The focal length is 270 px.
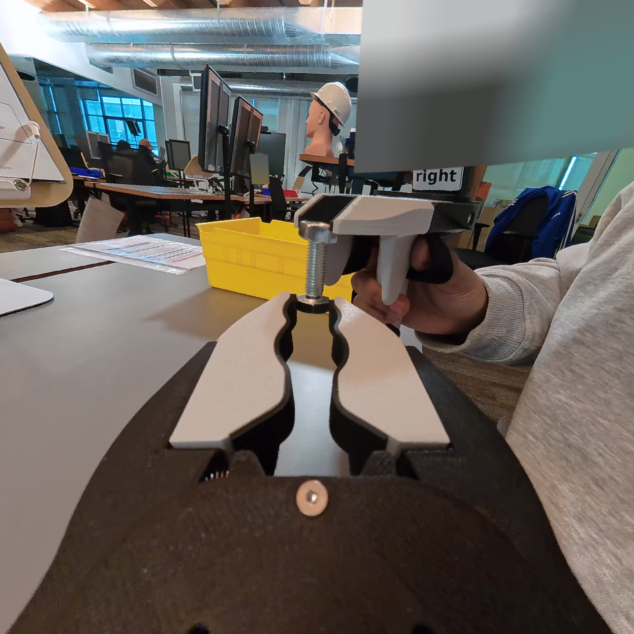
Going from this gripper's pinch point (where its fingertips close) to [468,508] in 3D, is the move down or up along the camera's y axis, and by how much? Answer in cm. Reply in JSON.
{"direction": "down", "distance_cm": 4.4}

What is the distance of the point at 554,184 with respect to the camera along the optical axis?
4209 mm

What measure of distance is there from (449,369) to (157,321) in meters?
1.660

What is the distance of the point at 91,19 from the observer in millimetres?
4216

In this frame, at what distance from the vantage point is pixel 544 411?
185 millimetres

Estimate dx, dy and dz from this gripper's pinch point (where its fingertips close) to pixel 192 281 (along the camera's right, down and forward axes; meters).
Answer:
(-0.223, -0.055, 0.334)

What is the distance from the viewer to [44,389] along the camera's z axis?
21.9 centimetres

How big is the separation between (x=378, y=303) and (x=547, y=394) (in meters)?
0.133

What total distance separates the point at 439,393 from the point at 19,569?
20.4cm

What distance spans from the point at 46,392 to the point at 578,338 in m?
0.406

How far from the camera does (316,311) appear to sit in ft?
0.437

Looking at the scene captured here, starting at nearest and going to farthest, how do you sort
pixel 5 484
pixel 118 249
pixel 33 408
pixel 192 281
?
pixel 5 484, pixel 33 408, pixel 192 281, pixel 118 249

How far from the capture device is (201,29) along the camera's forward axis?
153.59 inches

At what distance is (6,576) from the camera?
121 mm

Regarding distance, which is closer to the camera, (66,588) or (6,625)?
(66,588)

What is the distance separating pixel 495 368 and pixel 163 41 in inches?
253.32

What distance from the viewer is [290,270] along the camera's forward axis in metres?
0.396

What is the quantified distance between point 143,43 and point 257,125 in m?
5.905

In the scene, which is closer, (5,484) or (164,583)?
(164,583)

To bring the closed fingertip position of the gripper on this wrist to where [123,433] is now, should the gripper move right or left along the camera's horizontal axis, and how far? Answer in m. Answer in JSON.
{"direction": "left", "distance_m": 0.046}

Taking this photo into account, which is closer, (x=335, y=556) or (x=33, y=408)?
(x=335, y=556)

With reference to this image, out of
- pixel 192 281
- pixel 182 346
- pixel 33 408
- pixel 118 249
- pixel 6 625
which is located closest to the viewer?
pixel 6 625

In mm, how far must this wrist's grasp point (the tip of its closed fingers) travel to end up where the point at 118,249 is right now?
649

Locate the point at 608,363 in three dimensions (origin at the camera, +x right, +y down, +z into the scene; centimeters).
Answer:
(18.0, 2.9, 16.4)

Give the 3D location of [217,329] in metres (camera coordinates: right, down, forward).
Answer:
(-0.128, 0.016, 0.340)

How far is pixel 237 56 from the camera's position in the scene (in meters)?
4.447

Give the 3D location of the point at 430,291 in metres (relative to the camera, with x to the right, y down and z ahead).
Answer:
(0.095, -0.022, 0.222)
